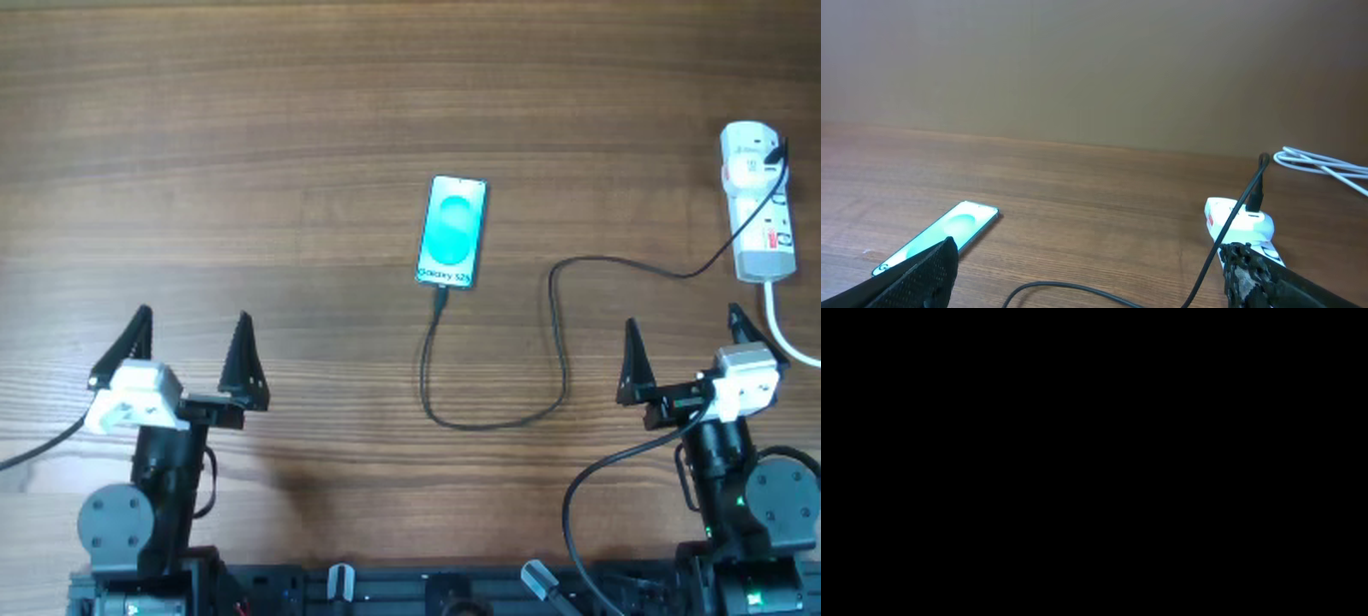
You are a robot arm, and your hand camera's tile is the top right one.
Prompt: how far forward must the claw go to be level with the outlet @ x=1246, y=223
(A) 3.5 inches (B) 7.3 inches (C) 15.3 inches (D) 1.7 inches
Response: B

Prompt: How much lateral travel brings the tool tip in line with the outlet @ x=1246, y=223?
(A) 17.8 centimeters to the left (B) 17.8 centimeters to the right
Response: B

